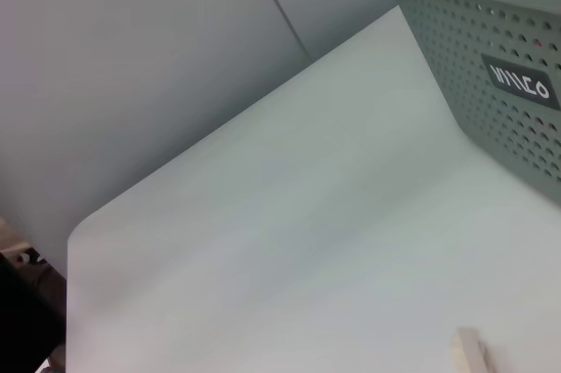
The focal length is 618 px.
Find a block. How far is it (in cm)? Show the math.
Pixel: (473, 363)
Opposite edges: (456, 368), (487, 358)
Apparent size = sqrt((487 - 456)^2 + (368 - 358)^2) = 33 px
Physical size: about 1.6 cm
Distance = focal length * physical size / apparent size = 618 * 1.6 / 33 = 30.0 cm
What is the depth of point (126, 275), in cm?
56.5
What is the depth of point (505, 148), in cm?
38.2
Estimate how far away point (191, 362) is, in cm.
43.1
